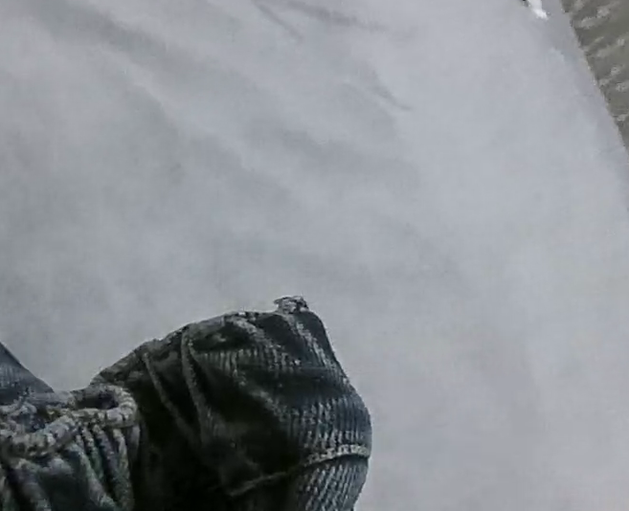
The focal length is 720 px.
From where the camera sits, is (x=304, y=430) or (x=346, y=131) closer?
(x=304, y=430)

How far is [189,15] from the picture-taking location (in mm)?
312

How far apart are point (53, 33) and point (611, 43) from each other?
215.3 cm

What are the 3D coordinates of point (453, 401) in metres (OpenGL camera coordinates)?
(0.073, -0.075, -0.364)

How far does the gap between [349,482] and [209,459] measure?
0.026 meters

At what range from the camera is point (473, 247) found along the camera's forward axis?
46.2 cm

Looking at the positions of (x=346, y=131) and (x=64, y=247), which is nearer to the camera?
(x=64, y=247)

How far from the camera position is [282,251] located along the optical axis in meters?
0.298

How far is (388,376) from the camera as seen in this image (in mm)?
324

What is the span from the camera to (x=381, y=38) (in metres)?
0.482

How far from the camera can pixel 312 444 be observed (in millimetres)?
123

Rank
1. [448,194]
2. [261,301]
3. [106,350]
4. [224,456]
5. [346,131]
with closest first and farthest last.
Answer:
[224,456], [106,350], [261,301], [346,131], [448,194]

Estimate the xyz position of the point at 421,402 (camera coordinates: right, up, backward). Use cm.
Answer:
(5.3, -7.1, -34.1)

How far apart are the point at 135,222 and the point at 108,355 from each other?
0.051m

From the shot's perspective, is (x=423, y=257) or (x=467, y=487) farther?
(x=423, y=257)

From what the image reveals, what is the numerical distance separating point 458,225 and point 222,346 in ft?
1.134

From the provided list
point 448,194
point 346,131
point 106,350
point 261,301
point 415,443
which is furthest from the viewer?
point 448,194

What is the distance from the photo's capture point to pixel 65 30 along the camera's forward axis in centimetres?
24.6

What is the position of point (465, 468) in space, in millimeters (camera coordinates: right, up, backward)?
(78, -108, -350)

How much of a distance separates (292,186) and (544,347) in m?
0.270

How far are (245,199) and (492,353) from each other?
0.208 meters

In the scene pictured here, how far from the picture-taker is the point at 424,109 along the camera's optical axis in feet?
1.600

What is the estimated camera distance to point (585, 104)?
3.401 feet
